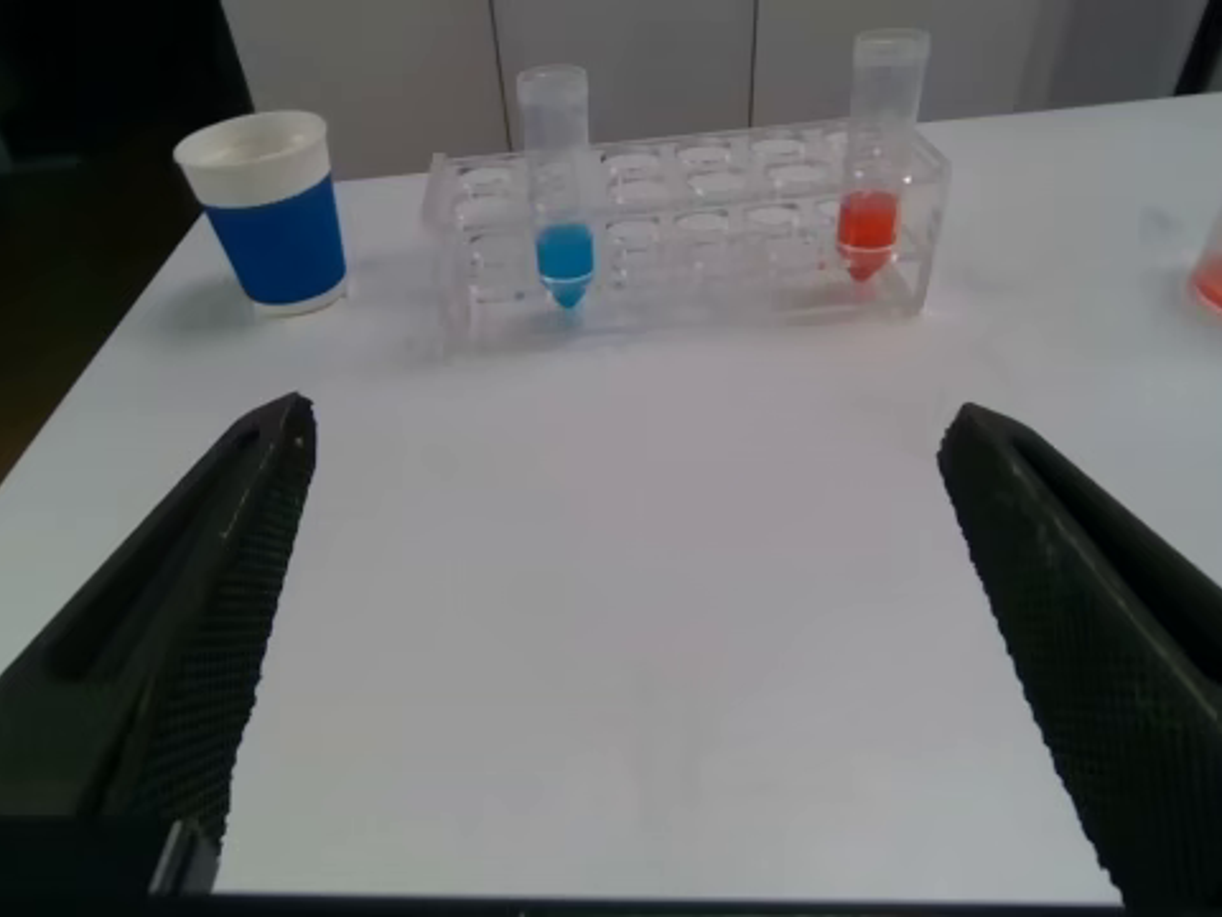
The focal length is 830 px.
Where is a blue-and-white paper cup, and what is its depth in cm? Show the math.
Pixel: (286, 194)
Edges: (246, 115), (273, 306)
Span in pixels = √((273 - 246)² + (306 - 115)²) = 193 px
Physical span ≈ 10.5 cm
Depth = focal length · physical span / span in pixels = 830 · 10.5 / 193 = 45.2 cm
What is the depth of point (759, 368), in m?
0.383
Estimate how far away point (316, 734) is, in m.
0.259
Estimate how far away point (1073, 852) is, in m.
0.211
